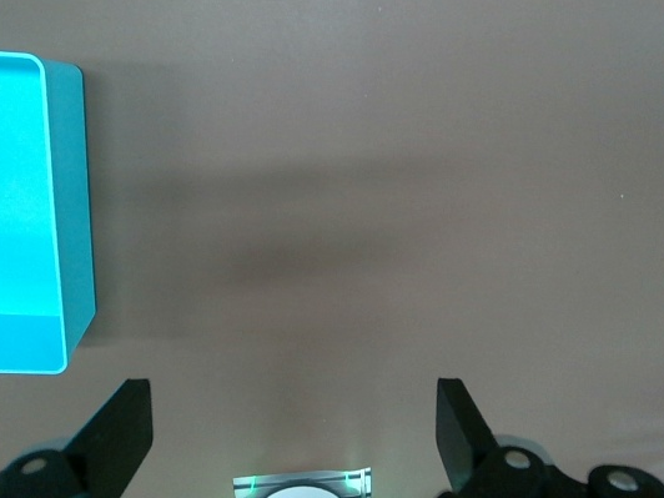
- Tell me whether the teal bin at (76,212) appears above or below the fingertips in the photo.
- Above.
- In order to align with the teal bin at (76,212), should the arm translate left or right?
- Left.
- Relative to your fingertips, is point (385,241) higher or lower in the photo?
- Higher.
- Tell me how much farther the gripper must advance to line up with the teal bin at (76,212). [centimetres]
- Approximately 34 centimetres.
